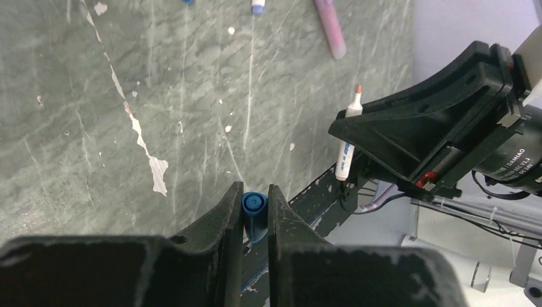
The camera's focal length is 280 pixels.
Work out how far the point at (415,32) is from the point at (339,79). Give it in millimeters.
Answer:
About 364 mm
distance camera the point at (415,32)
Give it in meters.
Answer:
About 0.634 m
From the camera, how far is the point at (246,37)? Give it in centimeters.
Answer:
About 27.9 cm
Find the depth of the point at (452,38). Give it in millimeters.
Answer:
About 593 mm
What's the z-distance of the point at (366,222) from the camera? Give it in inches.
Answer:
About 22.9 in
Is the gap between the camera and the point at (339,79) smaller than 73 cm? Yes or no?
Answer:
Yes
